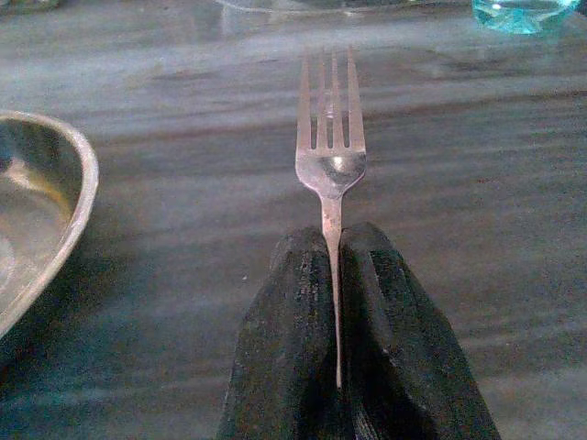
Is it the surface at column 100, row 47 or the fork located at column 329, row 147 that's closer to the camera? The fork located at column 329, row 147.
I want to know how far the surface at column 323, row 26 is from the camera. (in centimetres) Roughly 28.3 cm.
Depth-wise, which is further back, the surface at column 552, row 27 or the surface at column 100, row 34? The surface at column 100, row 34.
